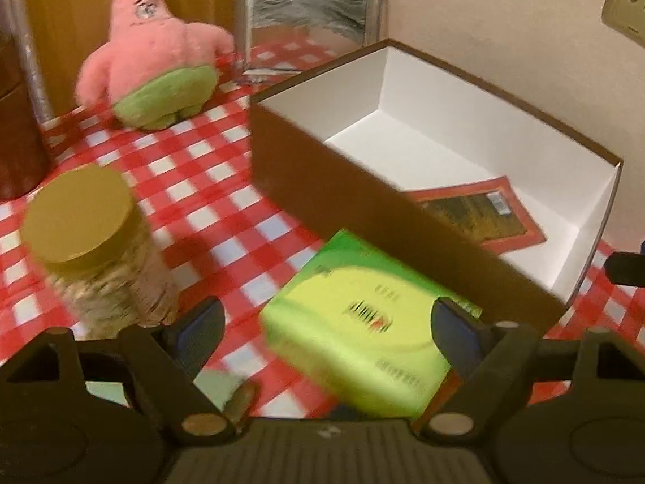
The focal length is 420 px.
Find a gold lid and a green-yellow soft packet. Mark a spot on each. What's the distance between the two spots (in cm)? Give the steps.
Gold lid: pixel (96, 261), depth ≈ 24.1 cm
Green-yellow soft packet: pixel (367, 335), depth ≈ 26.4 cm
Offset across the image ≈ 18.1 cm
Depth offset = 26.4 - 24.1 = 2.3 cm
Distance = sqrt(offset across the image^2 + depth offset^2) = sqrt(18.1^2 + 2.3^2) = 18.2 cm
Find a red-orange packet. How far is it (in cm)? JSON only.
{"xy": [480, 213], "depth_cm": 46.5}
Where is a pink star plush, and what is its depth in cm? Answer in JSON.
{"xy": [153, 52], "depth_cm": 46.4}
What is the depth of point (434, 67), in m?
0.502
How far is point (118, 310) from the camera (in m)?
0.275
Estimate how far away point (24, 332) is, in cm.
30.7
